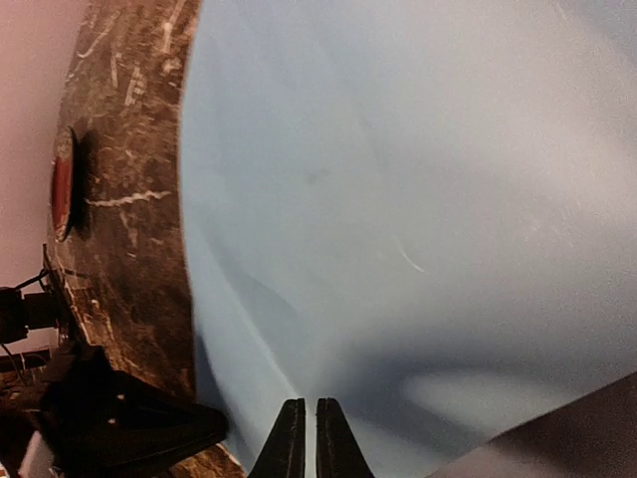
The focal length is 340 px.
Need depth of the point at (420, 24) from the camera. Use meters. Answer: 0.099 meters
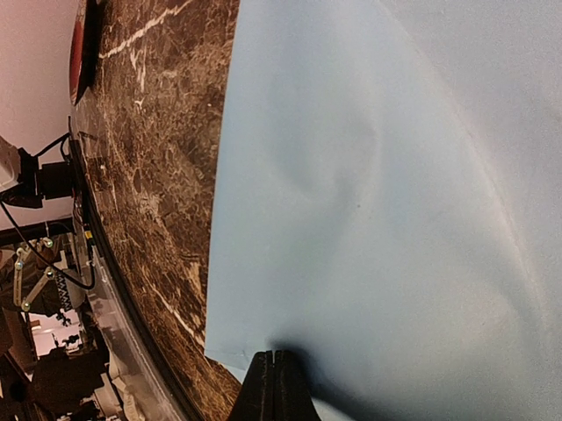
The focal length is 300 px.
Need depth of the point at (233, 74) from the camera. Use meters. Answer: 0.087 meters
